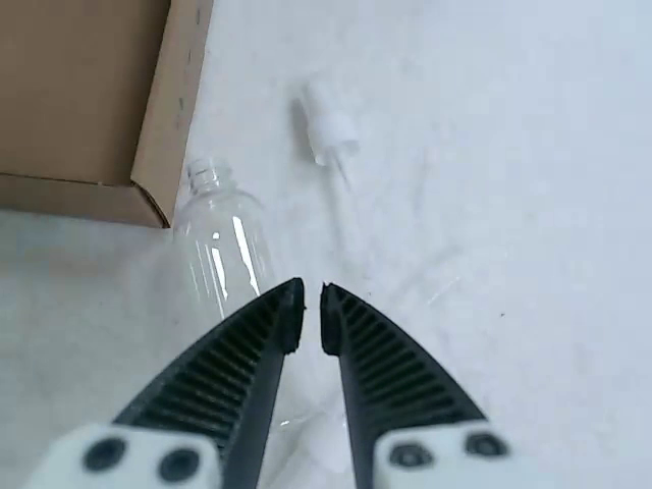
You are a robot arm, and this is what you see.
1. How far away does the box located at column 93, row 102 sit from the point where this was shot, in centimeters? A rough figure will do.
23 cm
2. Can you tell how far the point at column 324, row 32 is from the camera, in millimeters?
261 mm
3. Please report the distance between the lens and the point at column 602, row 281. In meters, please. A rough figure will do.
0.24 m
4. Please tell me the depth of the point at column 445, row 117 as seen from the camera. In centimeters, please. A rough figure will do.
25 cm
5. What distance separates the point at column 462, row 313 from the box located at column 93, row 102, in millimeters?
212 mm
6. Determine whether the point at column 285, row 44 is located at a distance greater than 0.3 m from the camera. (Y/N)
N
